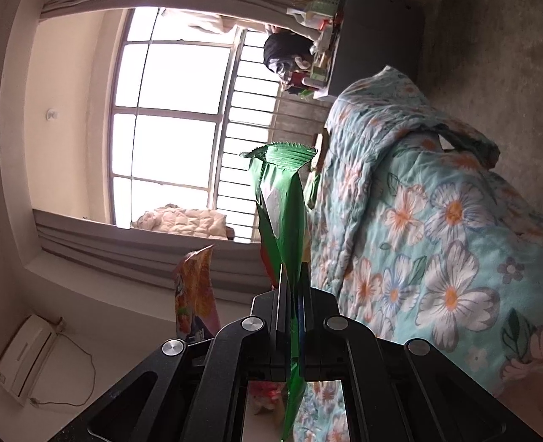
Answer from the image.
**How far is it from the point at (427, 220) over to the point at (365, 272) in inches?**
5

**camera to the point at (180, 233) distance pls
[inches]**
85

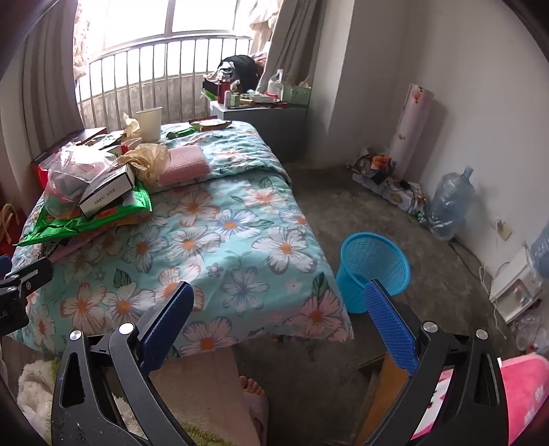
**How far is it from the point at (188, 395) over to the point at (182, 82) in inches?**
98

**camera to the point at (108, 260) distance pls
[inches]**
8

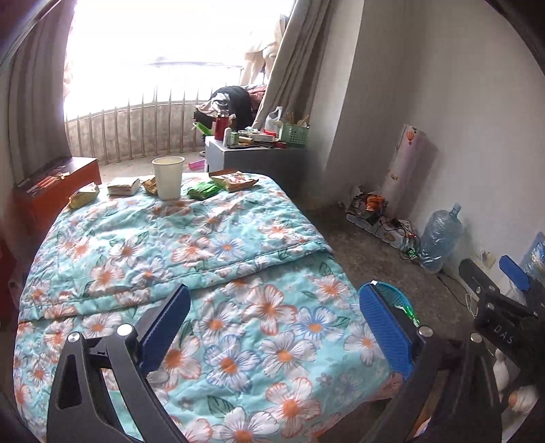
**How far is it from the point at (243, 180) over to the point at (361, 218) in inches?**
42

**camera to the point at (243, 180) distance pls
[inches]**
20

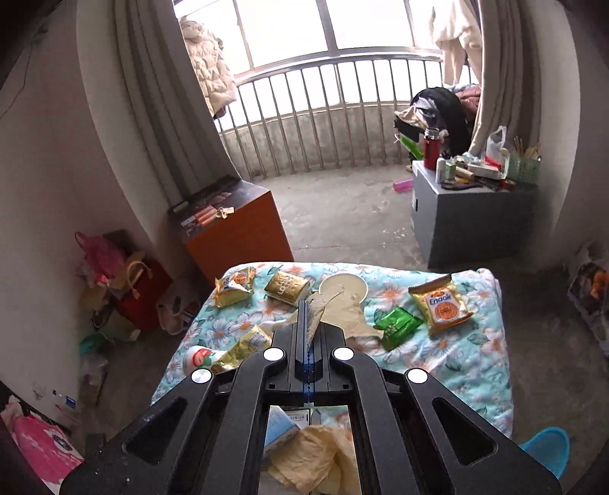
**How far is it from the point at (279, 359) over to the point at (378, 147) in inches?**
87

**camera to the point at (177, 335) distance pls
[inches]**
40

